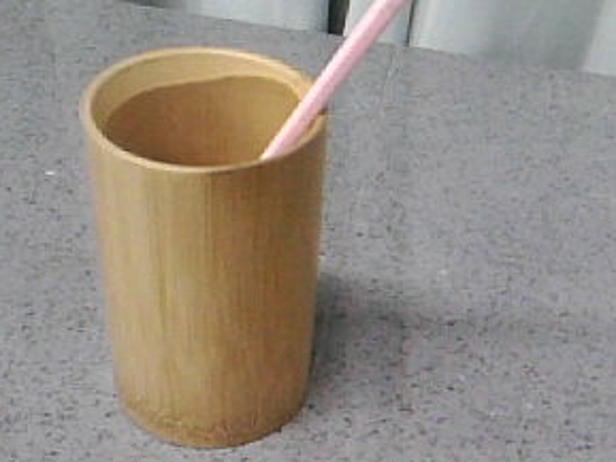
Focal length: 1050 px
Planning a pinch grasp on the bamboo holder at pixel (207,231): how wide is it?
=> approximately 74 mm
